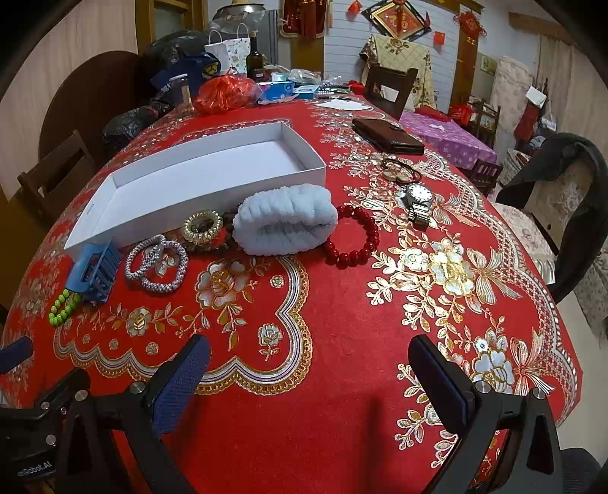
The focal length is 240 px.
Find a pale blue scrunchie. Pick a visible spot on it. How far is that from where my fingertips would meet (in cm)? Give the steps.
Where the fingertips would meet: pixel (307, 334), depth ≈ 12.9 cm
Pale blue scrunchie: pixel (285, 220), depth ≈ 16.7 cm
Ahead = object depth - fingertip depth = 16.7 - 12.9 = 3.8 cm
Right of the fingertips ≈ -1.6 cm
Down from the fingertips ≈ -7.2 cm
Distance = √(ahead² + right² + down²) = √(3.8² + (-1.6)² + (-7.2)²) = 8.3 cm
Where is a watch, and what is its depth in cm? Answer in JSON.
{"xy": [418, 198], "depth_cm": 23.3}
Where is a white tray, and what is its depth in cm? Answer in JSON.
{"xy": [144, 199], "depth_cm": 26.8}
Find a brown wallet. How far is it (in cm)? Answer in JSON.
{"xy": [383, 134], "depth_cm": 35.4}
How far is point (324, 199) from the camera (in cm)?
17.5
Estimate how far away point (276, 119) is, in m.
0.479
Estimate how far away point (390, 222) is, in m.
0.223
